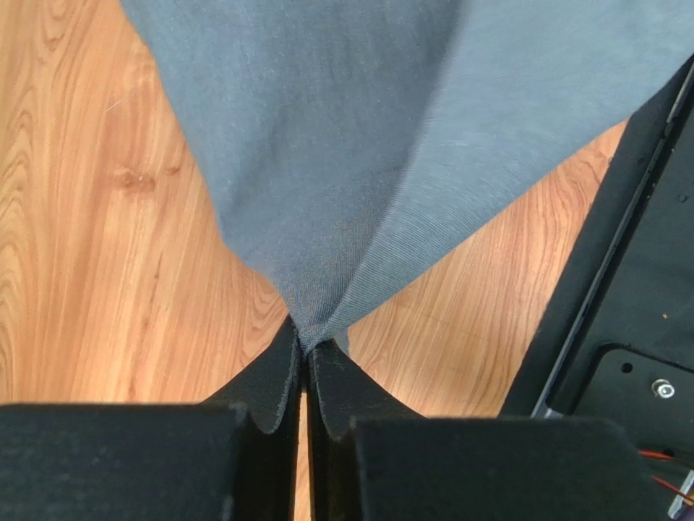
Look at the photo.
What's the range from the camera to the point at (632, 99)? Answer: 25.8 cm
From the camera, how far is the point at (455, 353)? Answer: 30.8 cm
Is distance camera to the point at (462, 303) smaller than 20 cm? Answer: no
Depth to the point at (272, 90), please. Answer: 28.5 cm
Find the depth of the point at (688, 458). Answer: 28.7 cm
